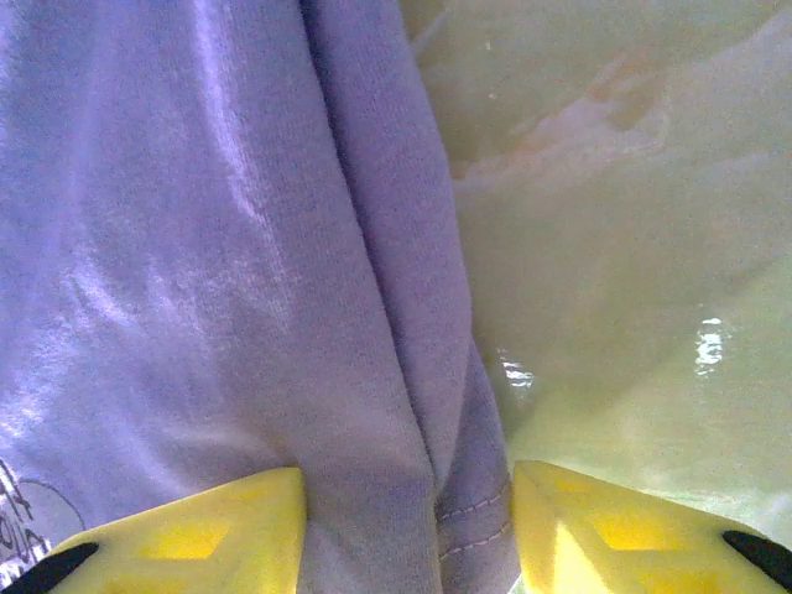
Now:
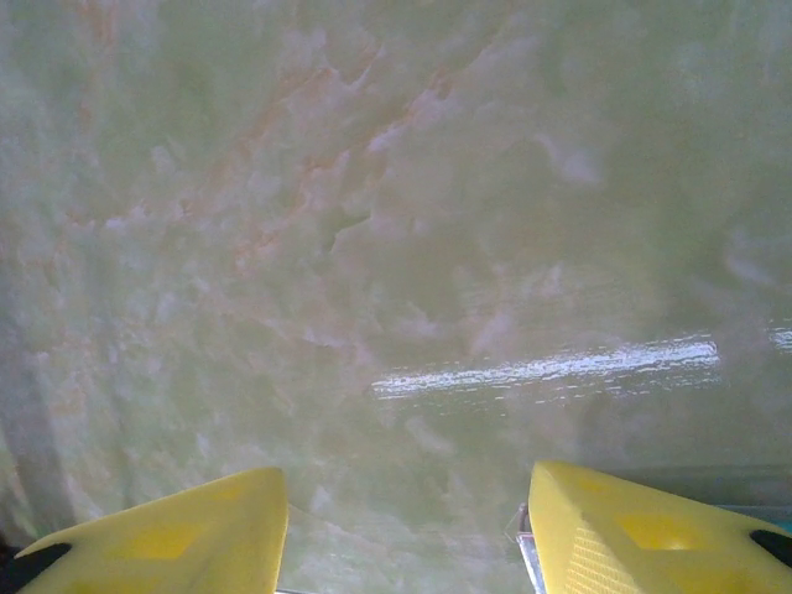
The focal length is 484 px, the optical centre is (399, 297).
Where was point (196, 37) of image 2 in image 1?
out of view
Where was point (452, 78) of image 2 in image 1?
[660, 83]
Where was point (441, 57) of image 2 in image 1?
[645, 24]
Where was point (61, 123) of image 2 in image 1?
out of view
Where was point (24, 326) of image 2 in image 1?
out of view
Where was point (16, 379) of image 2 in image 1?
out of view
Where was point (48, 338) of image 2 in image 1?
out of view
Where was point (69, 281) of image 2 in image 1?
out of view
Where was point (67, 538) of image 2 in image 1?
on the gripper
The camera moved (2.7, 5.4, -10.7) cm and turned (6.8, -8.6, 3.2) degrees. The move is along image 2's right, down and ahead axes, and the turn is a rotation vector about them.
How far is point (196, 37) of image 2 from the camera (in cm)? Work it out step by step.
Match in image 1: out of view, so can't triangulate
Depth ~ 21.1 cm
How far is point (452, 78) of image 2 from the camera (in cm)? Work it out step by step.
Match in image 1: (660, 83)
Lens distortion: small
Without the rotation = (660, 83) rotated by (-6.8, 8.6, -3.2) degrees = (735, 115)
Shift in x = 735 - 452 = 283 px
Pixels from centre = 735 - 399 = 336 px
Depth = (focal length * move right - pixels from centre * move ahead) / shift = (484 * 2.7 - 336 * (-10.7)) / 283 = (1306.8 - (-3595.2)) / 283 = 4902 / 283 = 17.3 cm
